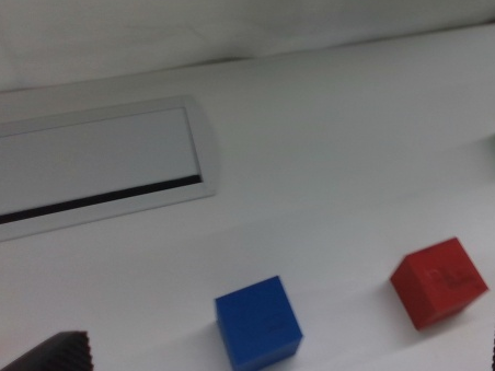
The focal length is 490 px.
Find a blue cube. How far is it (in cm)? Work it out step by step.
Pixel: (258, 322)
Edge pixels: (223, 339), (293, 313)
Span in pixels = √((293 - 223)² + (339 - 313)²) = 75 px
Actual span ≈ 5.1 cm
Depth = focal length · actual span / span in pixels = 490 · 5.1 / 75 = 33.3 cm
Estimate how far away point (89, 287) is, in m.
0.400
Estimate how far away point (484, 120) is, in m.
0.493
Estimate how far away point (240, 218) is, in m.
0.435
